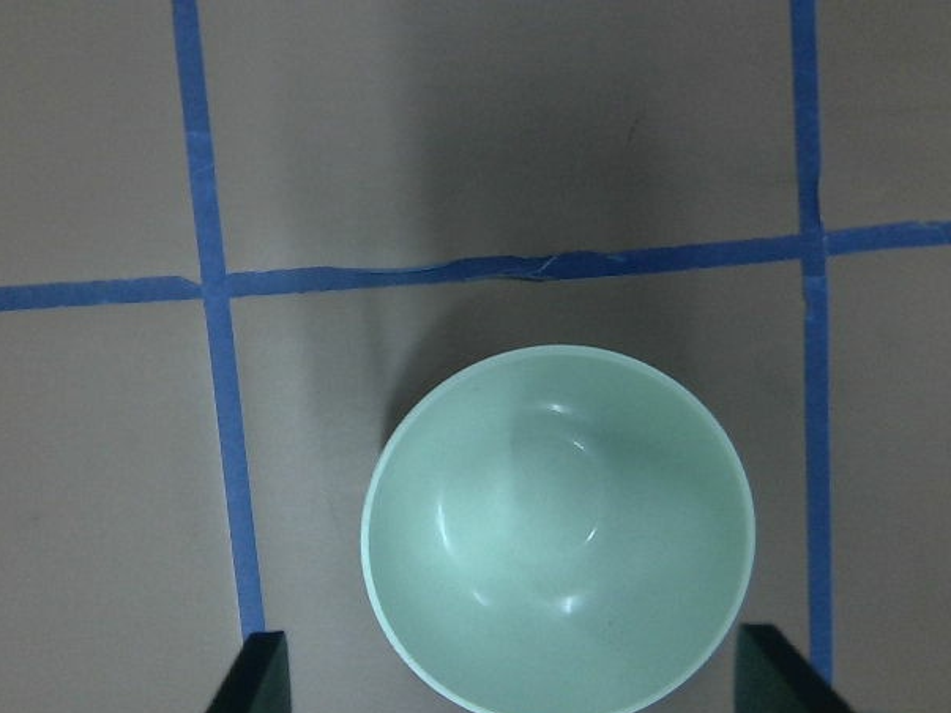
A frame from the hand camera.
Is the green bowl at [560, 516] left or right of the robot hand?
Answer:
The answer is right.
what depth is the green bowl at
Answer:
Approximately 30.1 cm.
